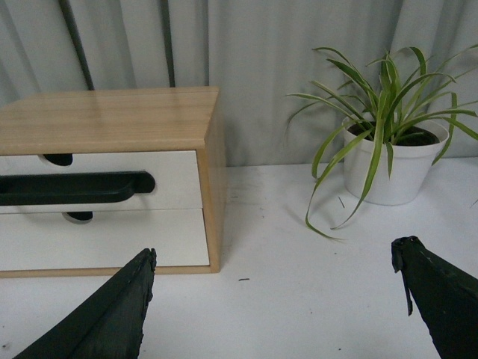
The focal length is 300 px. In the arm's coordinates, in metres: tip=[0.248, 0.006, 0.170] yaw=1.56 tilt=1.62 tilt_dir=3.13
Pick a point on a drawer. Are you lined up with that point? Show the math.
Drawer: at (175, 176)
Spot straight below the gripper: below the picture
Offset right in the picture ≈ -0.084 m
Offset up in the picture ≈ 0.230 m
Picture right, in the arm's axes = (cos(yaw), sin(yaw)) = (cos(1.56), sin(1.56)) = (0.011, 1.000)
Picture up, in the arm's axes = (-sin(yaw), cos(yaw)) = (-1.000, 0.011)
Move = offset right × picture right + offset up × picture up = -0.084 × (0.011, 1.000) + 0.230 × (-1.000, 0.011) = (-0.231, -0.081) m
Goal = tip + move = (0.248, 0.006) + (-0.231, -0.081) = (0.017, -0.075) m
Length of the move = √((-0.231)² + (-0.081)²) = 0.245 m
Lined up (within 0.02 m)? 0.245 ≥ 0.02, so no
